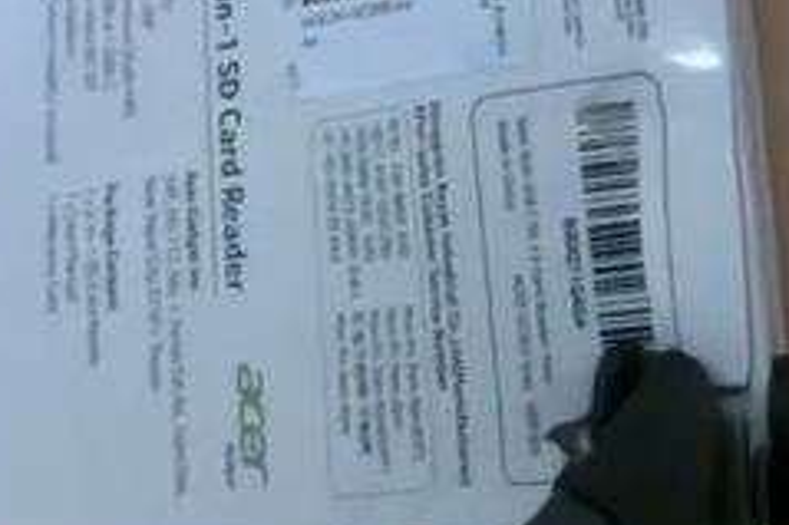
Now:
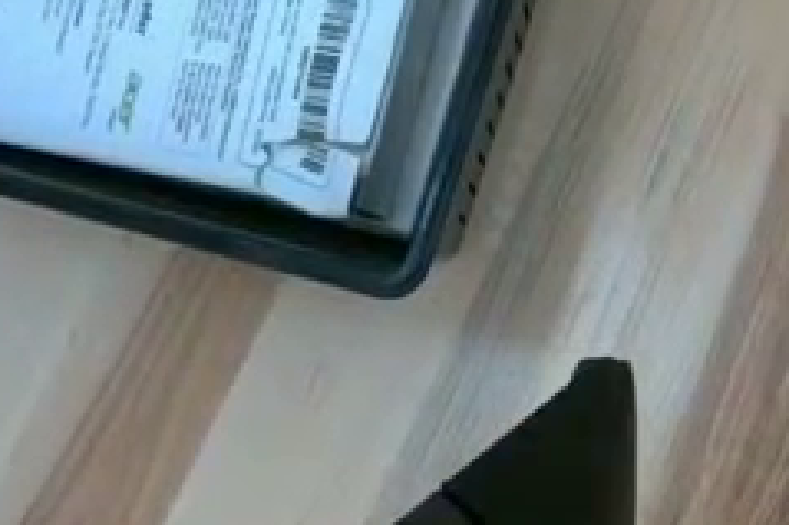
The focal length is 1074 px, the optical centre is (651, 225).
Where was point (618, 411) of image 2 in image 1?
on the gripper
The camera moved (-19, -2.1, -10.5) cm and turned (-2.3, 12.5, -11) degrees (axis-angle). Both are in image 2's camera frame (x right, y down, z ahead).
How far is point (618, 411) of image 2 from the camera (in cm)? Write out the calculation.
Match in image 1: it moves with the camera, so can't triangulate
Estimated depth ≈ 9.4 cm
